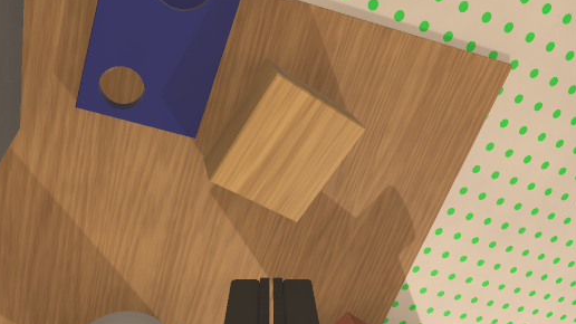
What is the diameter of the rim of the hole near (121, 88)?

2.2 centimetres

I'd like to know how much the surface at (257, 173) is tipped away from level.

0°

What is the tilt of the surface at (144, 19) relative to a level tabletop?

0°

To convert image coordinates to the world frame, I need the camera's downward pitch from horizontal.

60°

